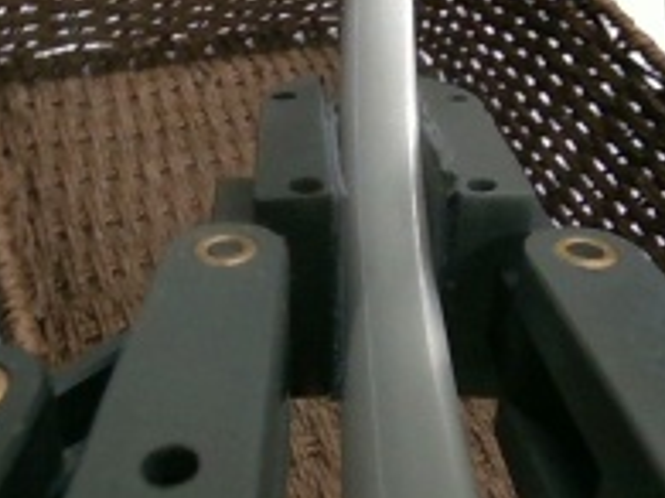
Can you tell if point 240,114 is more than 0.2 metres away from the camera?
yes
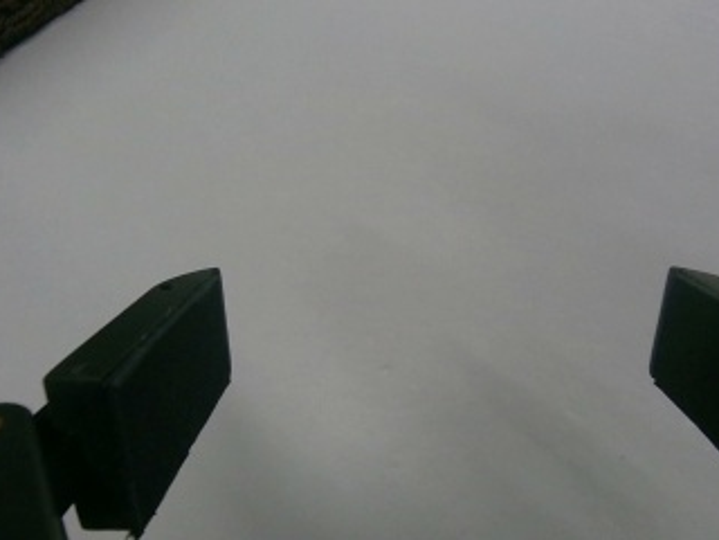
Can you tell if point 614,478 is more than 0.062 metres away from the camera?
yes
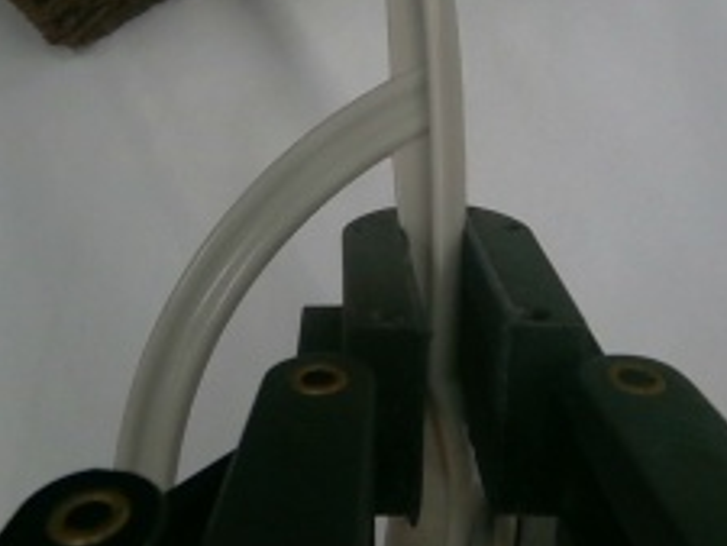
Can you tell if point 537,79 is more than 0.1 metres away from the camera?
yes
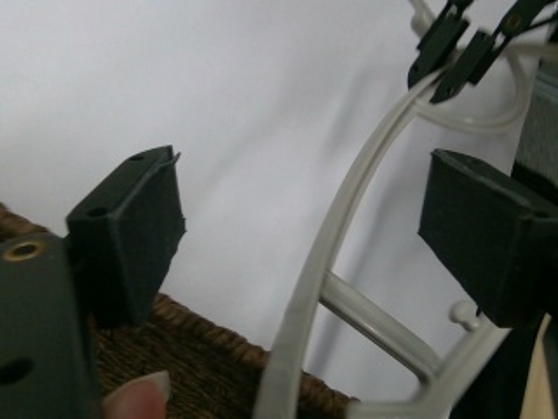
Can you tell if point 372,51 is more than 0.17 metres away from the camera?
yes
